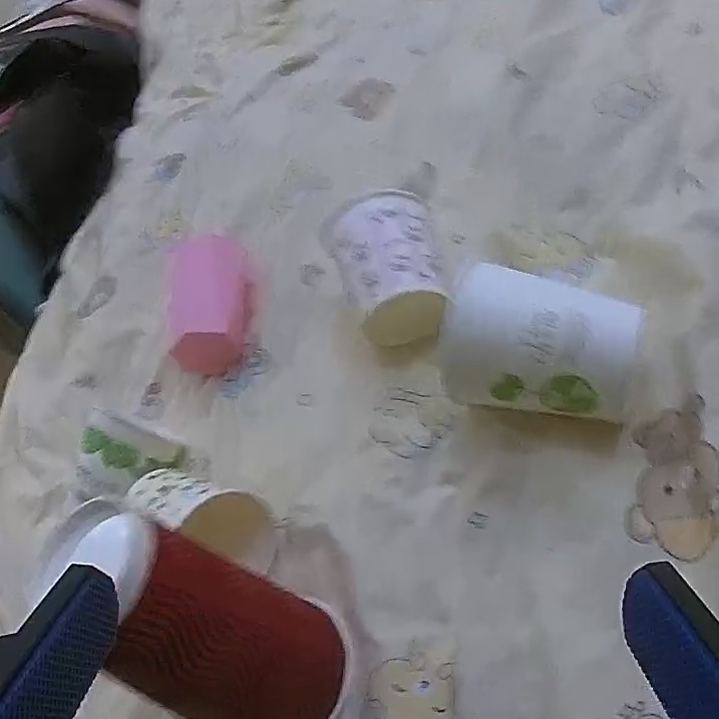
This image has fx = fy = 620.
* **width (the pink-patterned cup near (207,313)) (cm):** 6
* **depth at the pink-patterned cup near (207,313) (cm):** 43
